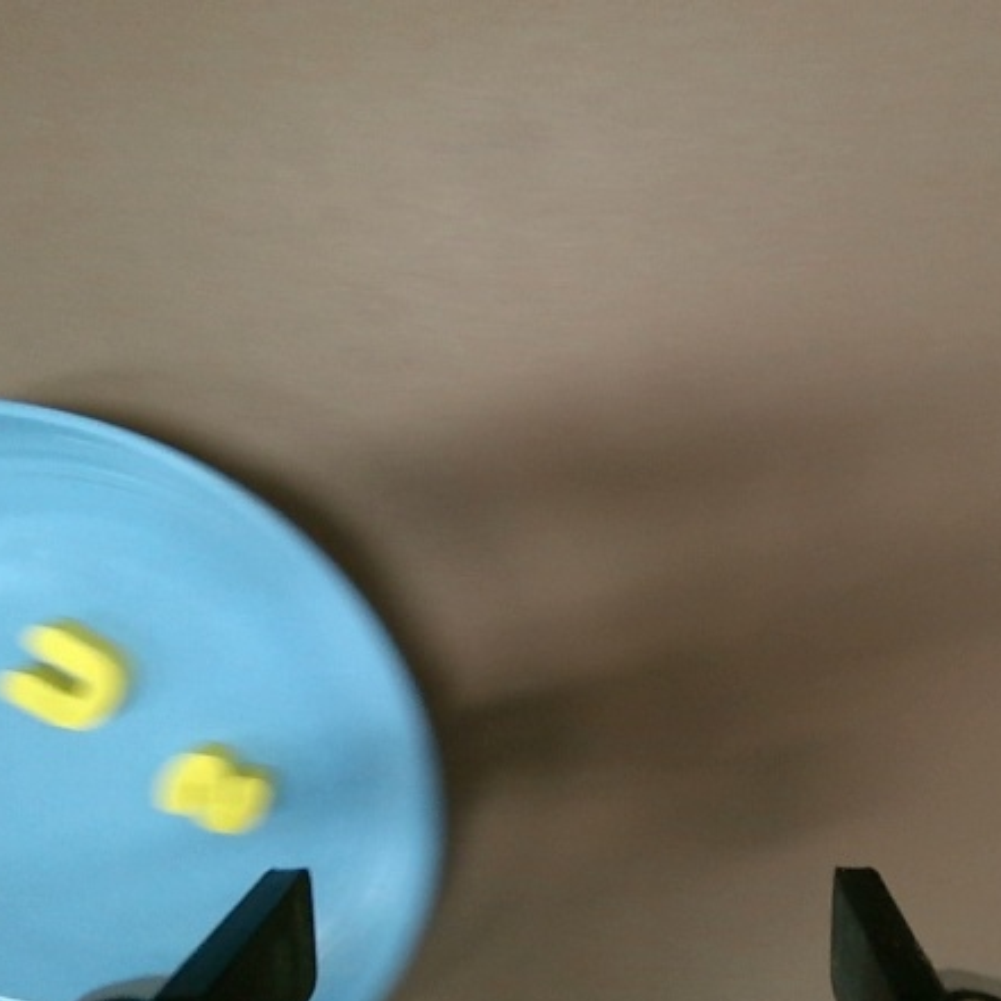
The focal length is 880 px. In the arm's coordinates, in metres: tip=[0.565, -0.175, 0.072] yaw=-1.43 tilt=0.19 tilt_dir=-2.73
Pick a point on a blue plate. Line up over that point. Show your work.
Blue plate: at (51, 886)
Where the gripper would land: (577, 707)
Error right in the picture ≈ -0.143 m
Error up in the picture ≈ -0.041 m
Picture right, in the arm's axes = (cos(yaw), sin(yaw)) = (cos(-1.43), sin(-1.43)) = (0.140, -0.990)
Picture up, in the arm's axes = (-sin(yaw), cos(yaw)) = (0.990, 0.140)
Move = error right × picture right + error up × picture up = -0.143 × (0.140, -0.990) + (-0.041) × (0.990, 0.140) = (-0.061, 0.136) m
New position = tip + move = (0.565, -0.175) + (-0.061, 0.136) = (0.504, -0.039) m
Length of the move = √((-0.061)² + 0.136²) = 0.149 m
Lined up to begin with (within 0.02 m)? 0.149 ≥ 0.02, so no
